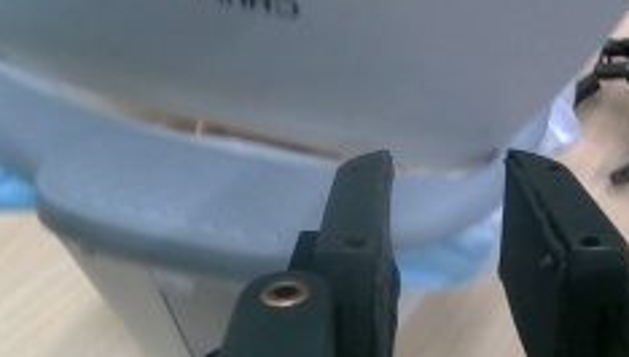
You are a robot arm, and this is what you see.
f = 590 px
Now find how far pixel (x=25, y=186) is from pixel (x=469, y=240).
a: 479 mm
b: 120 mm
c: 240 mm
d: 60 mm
b
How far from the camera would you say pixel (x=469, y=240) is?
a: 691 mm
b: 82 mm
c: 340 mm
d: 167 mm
d
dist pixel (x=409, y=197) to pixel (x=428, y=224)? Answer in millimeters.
9 mm
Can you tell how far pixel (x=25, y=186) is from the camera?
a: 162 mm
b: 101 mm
a
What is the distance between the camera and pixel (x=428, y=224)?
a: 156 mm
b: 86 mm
a
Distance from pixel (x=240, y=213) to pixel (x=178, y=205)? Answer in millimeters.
15 mm
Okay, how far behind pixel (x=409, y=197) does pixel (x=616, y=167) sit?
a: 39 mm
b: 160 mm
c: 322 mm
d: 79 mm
c
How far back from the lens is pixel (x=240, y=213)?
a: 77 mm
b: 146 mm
b
